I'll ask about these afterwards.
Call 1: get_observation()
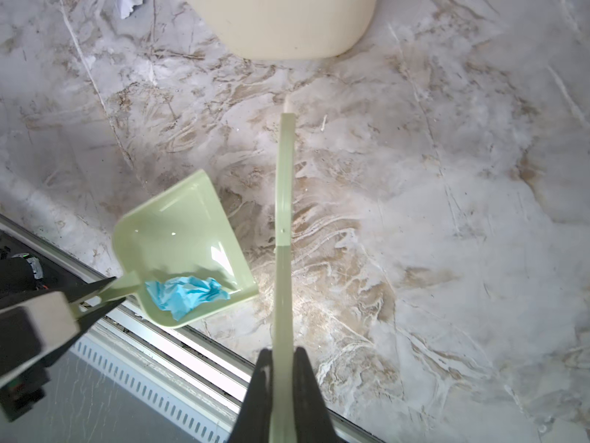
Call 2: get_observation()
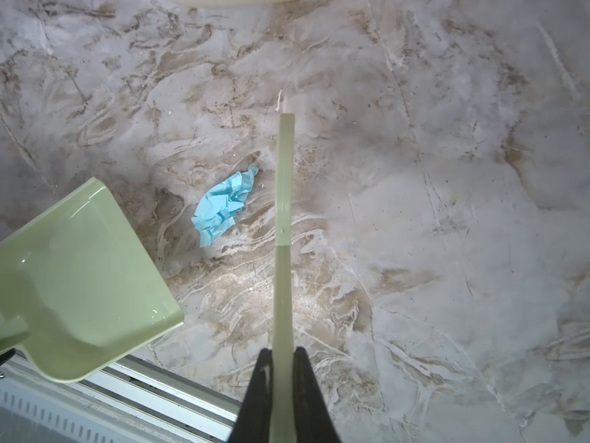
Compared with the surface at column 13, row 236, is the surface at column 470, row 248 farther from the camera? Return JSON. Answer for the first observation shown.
{"answer": false}
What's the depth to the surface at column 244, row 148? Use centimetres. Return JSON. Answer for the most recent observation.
{"answer_cm": 24.4}
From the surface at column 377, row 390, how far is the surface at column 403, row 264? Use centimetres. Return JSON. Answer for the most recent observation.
{"answer_cm": 13.4}
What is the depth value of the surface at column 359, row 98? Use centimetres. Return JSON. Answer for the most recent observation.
{"answer_cm": 23.1}
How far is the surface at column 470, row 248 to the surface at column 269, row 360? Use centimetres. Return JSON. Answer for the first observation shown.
{"answer_cm": 28.1}
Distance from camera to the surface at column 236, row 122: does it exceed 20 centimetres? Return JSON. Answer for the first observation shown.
{"answer": true}
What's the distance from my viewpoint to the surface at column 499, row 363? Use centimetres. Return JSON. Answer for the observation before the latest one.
{"answer_cm": 28.4}
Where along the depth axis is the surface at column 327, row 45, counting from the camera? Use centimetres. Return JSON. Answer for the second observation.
{"answer_cm": 22.6}
